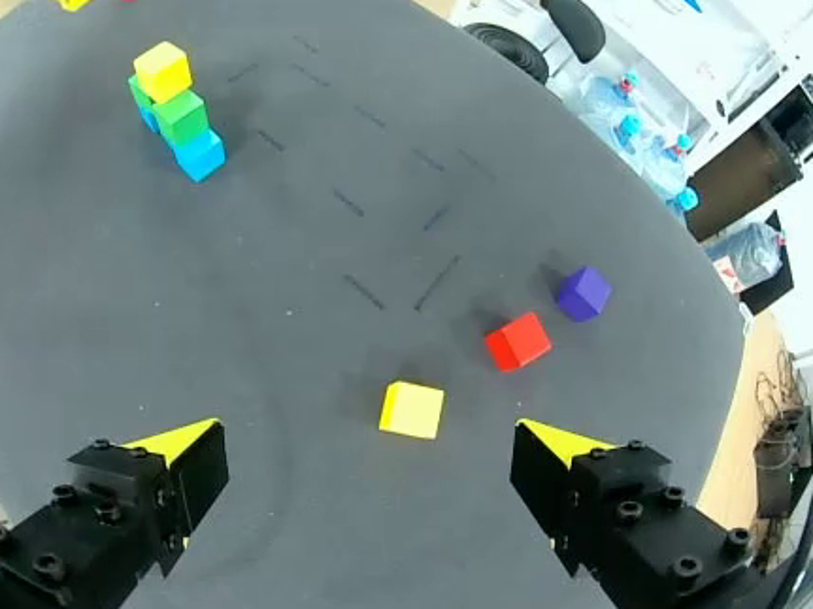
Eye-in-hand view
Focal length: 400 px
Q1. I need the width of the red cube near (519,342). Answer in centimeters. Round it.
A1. 4

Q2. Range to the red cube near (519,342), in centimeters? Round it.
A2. 26

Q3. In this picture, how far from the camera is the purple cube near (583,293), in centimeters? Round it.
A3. 28

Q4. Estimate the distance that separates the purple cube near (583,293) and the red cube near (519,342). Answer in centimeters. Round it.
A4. 8

